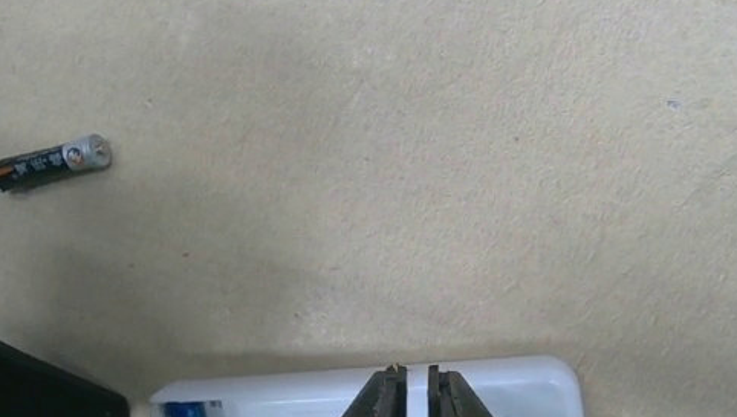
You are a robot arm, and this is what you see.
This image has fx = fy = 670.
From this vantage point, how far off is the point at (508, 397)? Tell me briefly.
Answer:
The range from the camera to the point at (508, 397) is 7.1 inches.
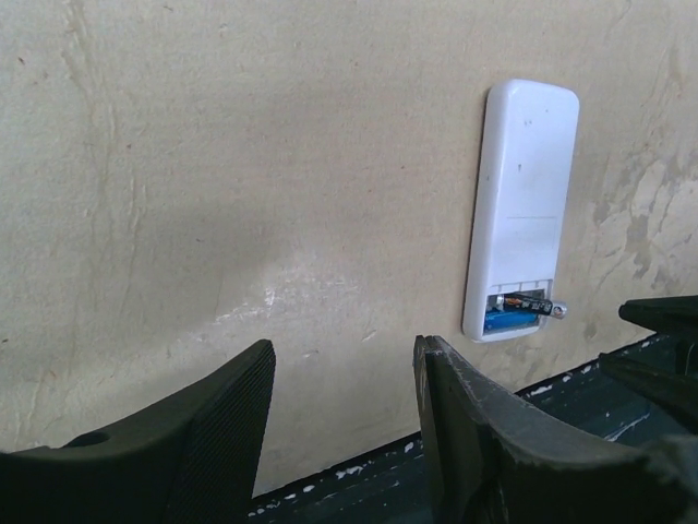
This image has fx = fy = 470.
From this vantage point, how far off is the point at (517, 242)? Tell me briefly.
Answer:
The range from the camera to the point at (517, 242) is 9.2 inches.
